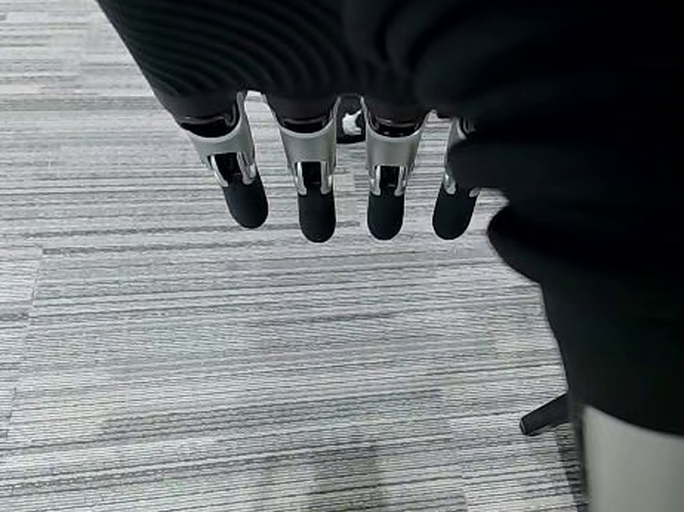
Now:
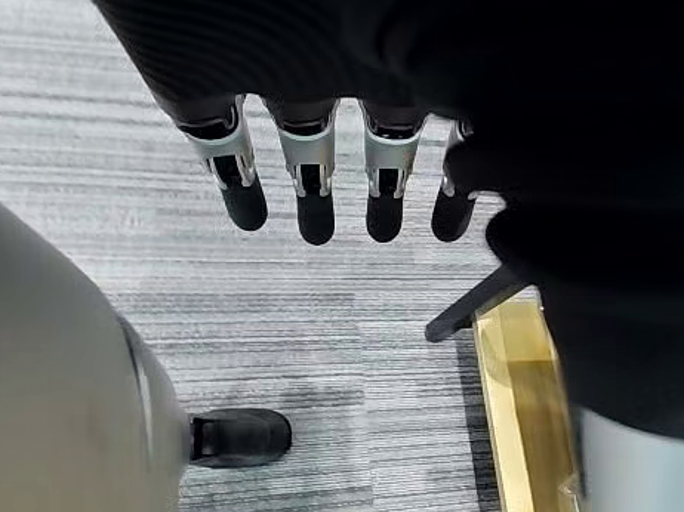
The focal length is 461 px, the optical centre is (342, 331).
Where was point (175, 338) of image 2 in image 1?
[270, 450]
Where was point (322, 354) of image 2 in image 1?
[416, 457]
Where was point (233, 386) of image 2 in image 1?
[330, 499]
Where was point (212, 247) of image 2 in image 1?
[298, 355]
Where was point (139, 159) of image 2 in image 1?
[226, 277]
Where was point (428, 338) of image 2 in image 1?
[525, 432]
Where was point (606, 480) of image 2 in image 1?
on the gripper
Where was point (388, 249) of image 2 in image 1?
[468, 338]
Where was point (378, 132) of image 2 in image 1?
on the gripper
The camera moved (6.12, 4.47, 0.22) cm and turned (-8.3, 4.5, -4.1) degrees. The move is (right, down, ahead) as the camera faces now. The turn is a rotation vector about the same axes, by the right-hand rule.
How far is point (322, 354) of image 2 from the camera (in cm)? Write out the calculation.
Match in image 1: (416, 457)
Lens distortion: small
Without the rotation = (416, 457) rotated by (8.3, -4.5, 4.1) degrees = (371, 390)
Shift in x = 371 - 322 = 49 px
Pixels from centre = 371 - 342 = 29 px
Depth = (focal length · move right - pixels from centre · move ahead) / shift = (461 · 6.12 - 29 · 0.22) / 49 = (2821.32 - 6.38) / 49 = 2814.94 / 49 = 57.4 cm
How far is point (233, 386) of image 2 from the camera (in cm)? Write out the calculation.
Match in image 1: (330, 499)
Lens distortion: small
Without the rotation = (330, 499) rotated by (8.3, -4.5, 4.1) degrees = (286, 425)
Shift in x = 286 - 233 = 53 px
Pixels from centre = 286 - 342 = -56 px
Depth = (focal length · move right - pixels from centre · move ahead) / shift = (461 · 6.12 - (-56) · 0.22) / 53 = (2821.32 - (-12.32)) / 53 = 2833.64 / 53 = 53.5 cm
